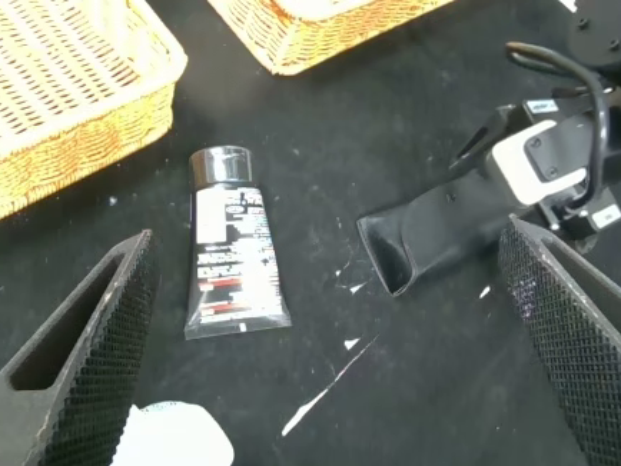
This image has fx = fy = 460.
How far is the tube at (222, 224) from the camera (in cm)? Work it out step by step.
Physical size ≈ 12.9 cm
Edge pixels: (212, 148), (238, 333)
Size in pixels = √((238 − 212)² + (333 − 148)²) = 187 px
Depth = focal length × physical size / size in pixels = 460 × 12.9 / 187 = 31.7 cm
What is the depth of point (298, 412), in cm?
31.2
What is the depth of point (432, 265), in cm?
37.7
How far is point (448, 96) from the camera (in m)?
0.498
